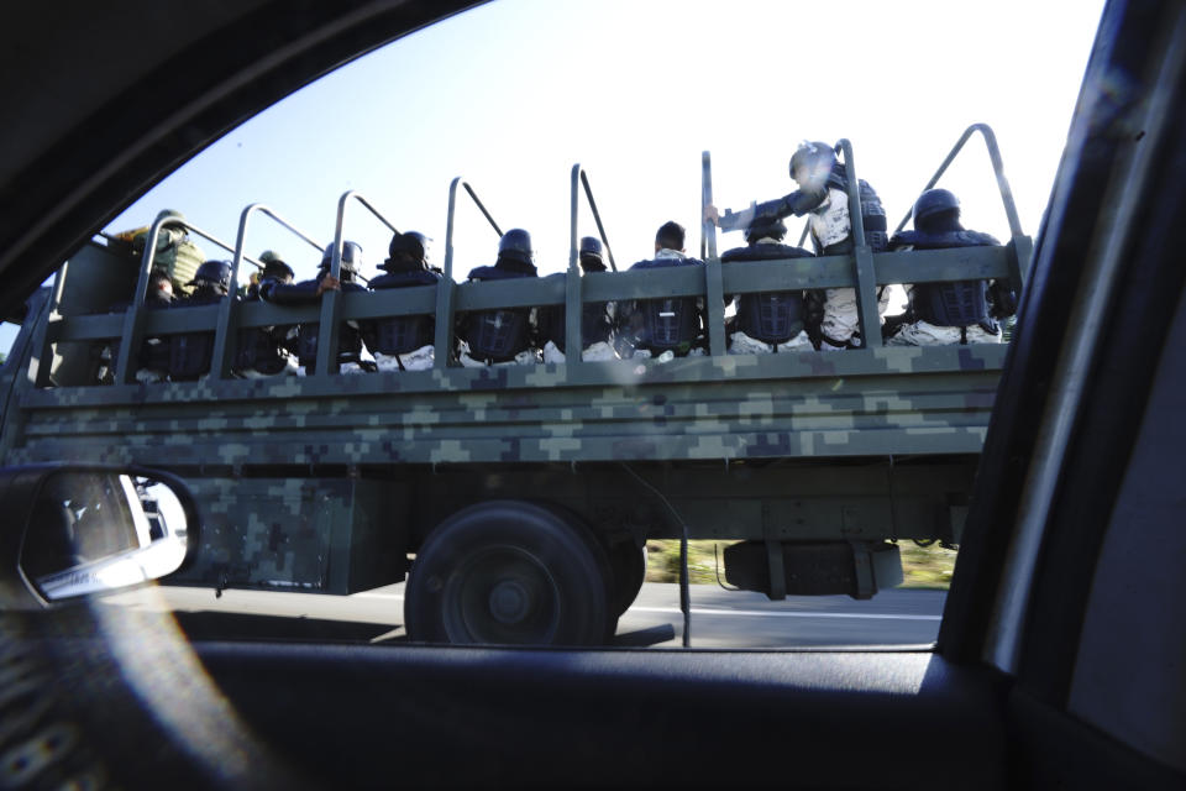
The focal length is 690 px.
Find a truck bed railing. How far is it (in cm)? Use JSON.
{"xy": [550, 287], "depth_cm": 350.7}
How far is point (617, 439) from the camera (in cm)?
322.2
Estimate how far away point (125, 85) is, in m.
1.542
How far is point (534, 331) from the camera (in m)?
3.767
